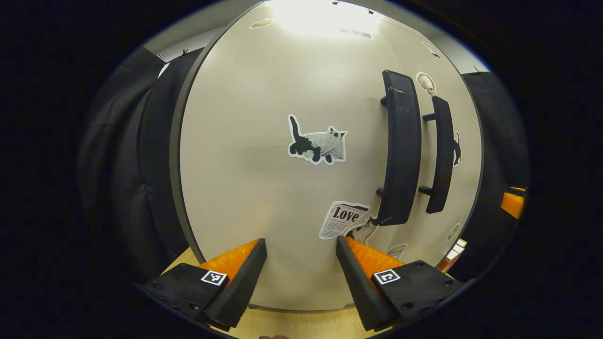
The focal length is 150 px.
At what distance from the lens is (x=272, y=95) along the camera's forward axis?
12.5 centimetres

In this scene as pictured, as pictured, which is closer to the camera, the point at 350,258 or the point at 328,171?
the point at 350,258

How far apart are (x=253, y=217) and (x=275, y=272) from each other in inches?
3.97

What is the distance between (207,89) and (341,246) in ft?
0.785

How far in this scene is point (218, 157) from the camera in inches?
5.24

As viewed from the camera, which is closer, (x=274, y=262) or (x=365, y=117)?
(x=365, y=117)

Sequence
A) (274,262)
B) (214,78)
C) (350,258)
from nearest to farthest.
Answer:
(350,258), (214,78), (274,262)

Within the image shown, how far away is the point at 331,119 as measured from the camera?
12.9cm

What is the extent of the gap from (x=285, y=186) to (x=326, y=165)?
0.142 feet

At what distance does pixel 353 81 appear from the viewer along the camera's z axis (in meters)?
0.122

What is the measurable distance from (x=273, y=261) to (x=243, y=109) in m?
0.197

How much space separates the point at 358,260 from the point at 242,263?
92 mm

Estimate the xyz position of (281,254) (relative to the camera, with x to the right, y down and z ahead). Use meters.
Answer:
(-0.024, 0.111, 0.150)

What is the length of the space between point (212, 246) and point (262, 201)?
0.114m

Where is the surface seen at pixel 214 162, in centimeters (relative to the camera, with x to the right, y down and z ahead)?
(-8.8, -1.0, 13.4)

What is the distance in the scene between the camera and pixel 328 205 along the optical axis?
0.462 feet

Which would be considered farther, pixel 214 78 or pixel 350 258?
pixel 214 78

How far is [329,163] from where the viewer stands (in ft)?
0.443

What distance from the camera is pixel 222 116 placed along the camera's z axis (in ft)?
0.416

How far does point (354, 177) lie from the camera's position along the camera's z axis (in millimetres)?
137

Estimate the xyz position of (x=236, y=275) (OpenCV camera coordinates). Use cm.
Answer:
(-4.4, 7.9, 7.0)

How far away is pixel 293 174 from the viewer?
5.37 inches

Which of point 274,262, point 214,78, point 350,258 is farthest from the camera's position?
point 274,262
